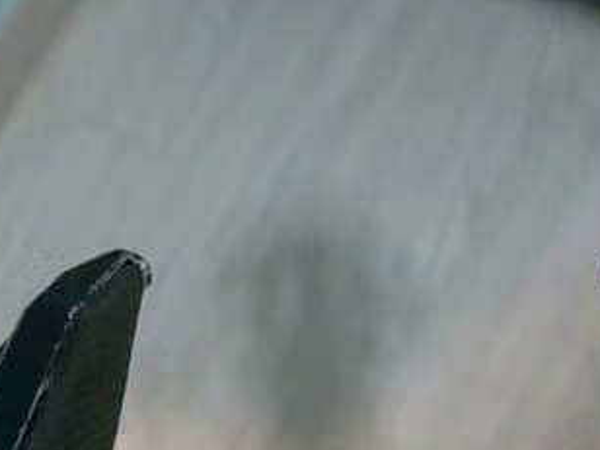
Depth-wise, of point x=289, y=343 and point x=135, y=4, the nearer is point x=289, y=343.
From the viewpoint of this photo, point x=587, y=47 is 59 cm away.
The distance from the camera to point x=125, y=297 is 11 cm.
